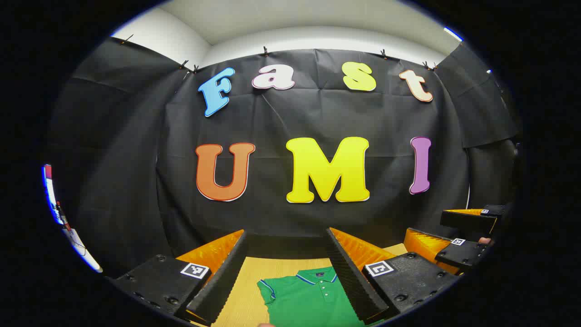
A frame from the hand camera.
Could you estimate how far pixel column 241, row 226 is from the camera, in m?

0.553 m

